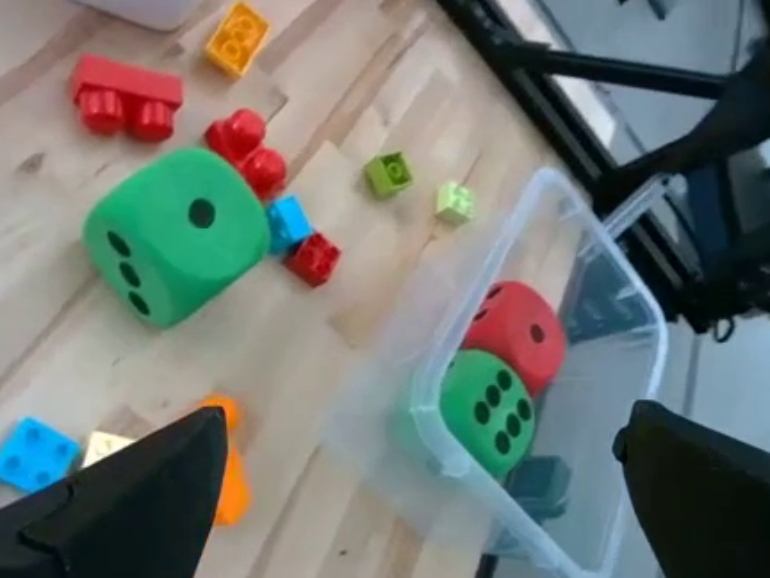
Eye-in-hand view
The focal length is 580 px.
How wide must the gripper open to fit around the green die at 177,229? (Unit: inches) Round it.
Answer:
4 inches
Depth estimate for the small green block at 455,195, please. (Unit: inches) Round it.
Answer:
22 inches
